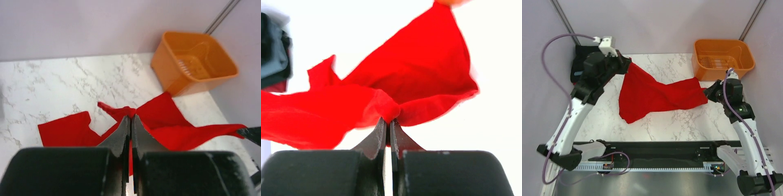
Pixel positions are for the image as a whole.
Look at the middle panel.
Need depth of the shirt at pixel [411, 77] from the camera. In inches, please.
15.4 in
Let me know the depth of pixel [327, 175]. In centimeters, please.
3.1 cm
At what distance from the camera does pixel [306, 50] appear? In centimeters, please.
64.8 cm
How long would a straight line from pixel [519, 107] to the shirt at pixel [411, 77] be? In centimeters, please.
22.2 cm
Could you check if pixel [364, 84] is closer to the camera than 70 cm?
yes
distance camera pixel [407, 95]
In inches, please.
15.6 in
